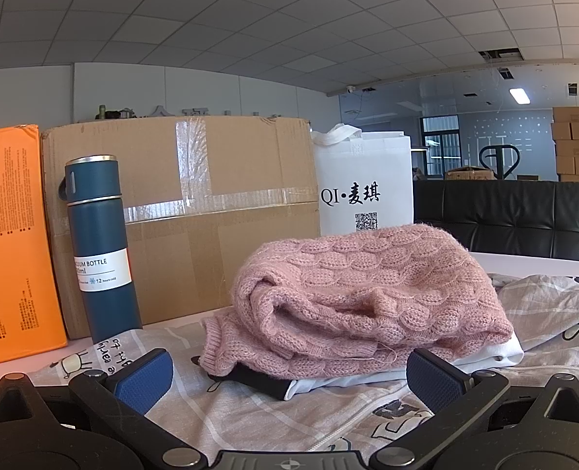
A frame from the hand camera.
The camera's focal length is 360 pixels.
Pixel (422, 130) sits 559 cm from the camera.
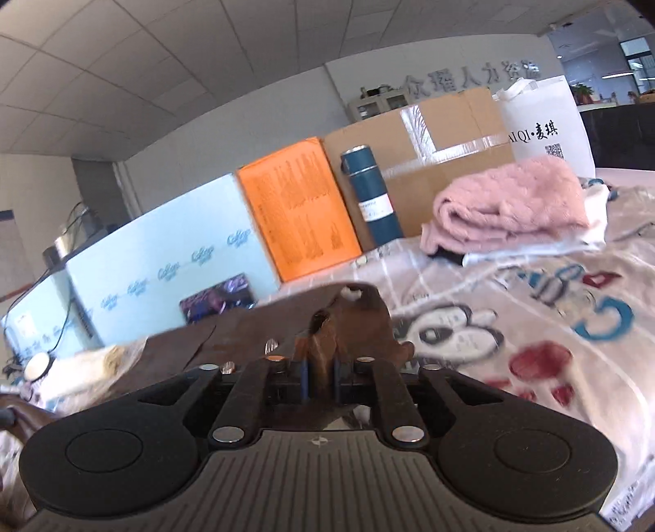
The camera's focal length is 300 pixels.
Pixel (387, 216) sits 56 cm from the camera.
